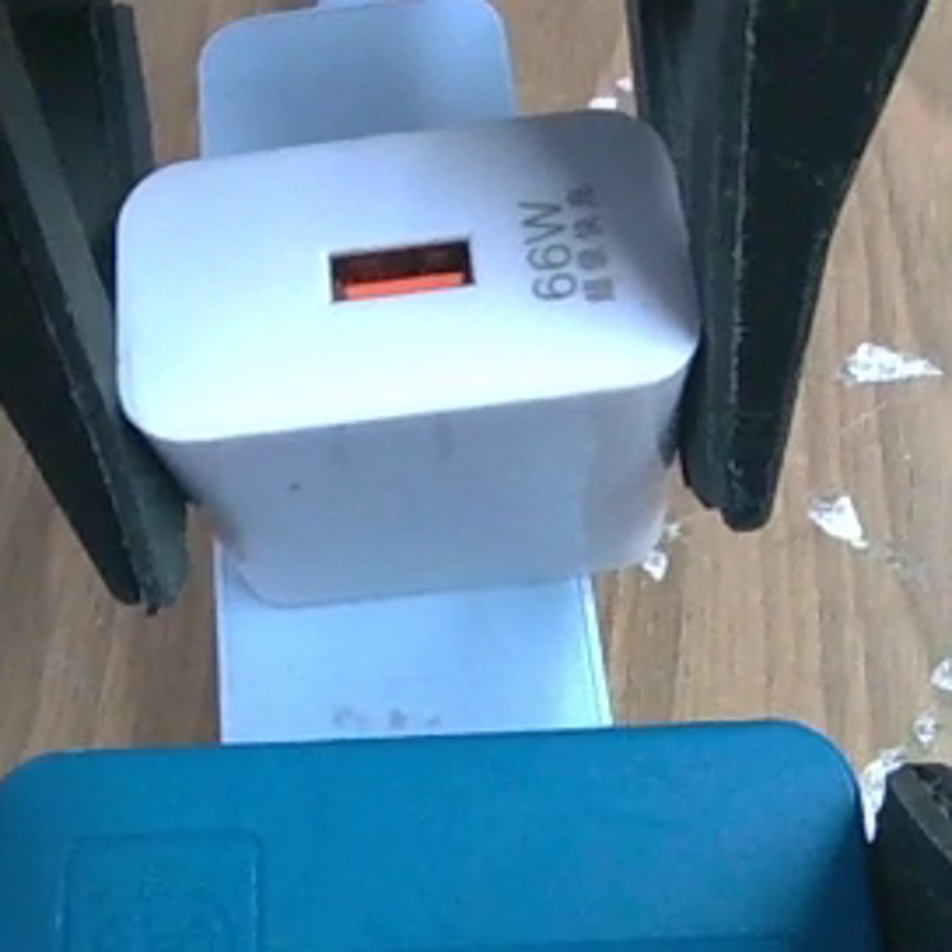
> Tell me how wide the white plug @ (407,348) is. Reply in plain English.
That'd be about 4.9 cm.
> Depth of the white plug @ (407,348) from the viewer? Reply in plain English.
Estimated at 11.6 cm.
